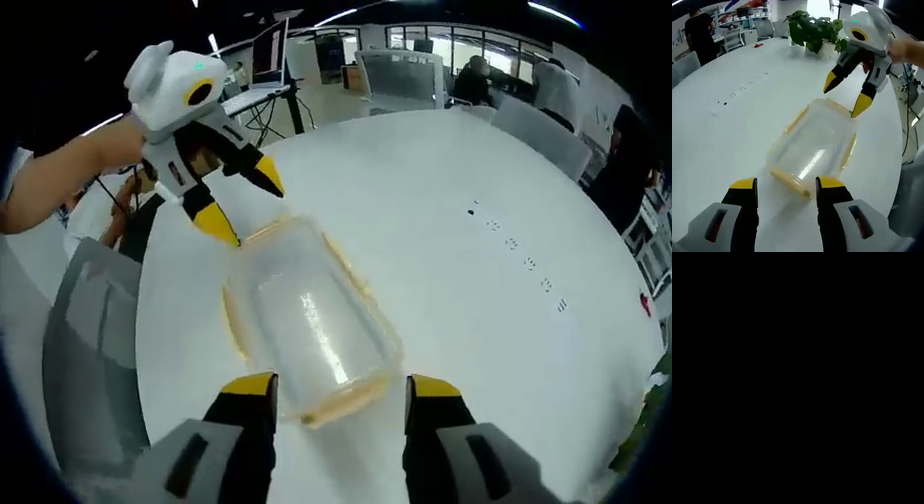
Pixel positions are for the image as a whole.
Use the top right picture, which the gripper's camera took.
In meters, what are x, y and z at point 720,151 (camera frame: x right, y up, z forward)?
(-0.177, -0.060, 0.209)

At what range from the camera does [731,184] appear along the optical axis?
0.174 metres

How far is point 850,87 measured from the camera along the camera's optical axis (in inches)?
16.20

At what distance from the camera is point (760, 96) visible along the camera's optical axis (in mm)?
320

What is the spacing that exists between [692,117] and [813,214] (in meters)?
0.444

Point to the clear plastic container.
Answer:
[813,147]

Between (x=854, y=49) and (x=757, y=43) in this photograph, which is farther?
(x=757, y=43)

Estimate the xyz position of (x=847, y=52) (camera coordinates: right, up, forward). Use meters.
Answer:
(0.104, 0.145, 0.172)

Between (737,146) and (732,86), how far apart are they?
25.3 centimetres

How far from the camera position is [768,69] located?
42.6cm

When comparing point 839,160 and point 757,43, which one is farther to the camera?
point 757,43

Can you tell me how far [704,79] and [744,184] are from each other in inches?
24.02

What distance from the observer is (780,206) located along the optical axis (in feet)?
0.546

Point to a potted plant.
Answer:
(813, 31)

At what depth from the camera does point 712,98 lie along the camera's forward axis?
304 mm

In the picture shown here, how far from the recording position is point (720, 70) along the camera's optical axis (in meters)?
0.429

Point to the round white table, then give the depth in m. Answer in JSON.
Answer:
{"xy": [695, 142], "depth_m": 0.206}

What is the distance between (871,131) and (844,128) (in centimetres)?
10.5

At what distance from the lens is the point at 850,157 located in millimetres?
237

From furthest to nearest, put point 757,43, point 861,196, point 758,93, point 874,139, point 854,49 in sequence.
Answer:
point 757,43 > point 758,93 > point 874,139 > point 861,196 > point 854,49
